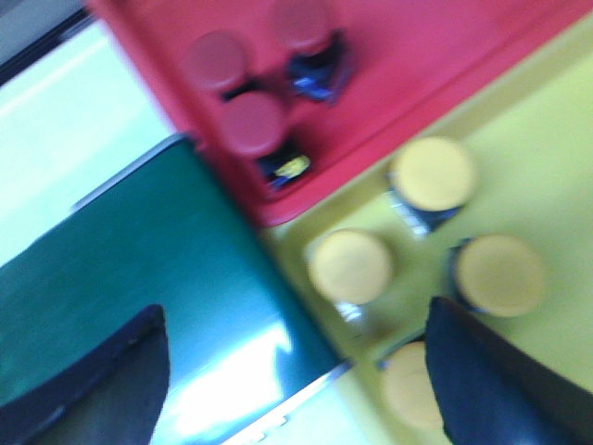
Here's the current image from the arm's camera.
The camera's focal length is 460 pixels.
> The red tray at (427,53) stays where it is. Does the yellow tray at (525,129) need to be moved left or right to reach it?
left
> Image-space vertical direction of the yellow tray at (525,129) relative to the red tray at (427,53): up or down?
down
> Would the fingertips overshoot the yellow tray at (525,129) if the gripper advanced 4 inches? Write 1 for yes and 0 for no.
0
> Is it true that advancing the gripper 4.5 inches would make its fingertips overshoot the red tray at (427,53)? Write 1 for yes and 0 for no.
0
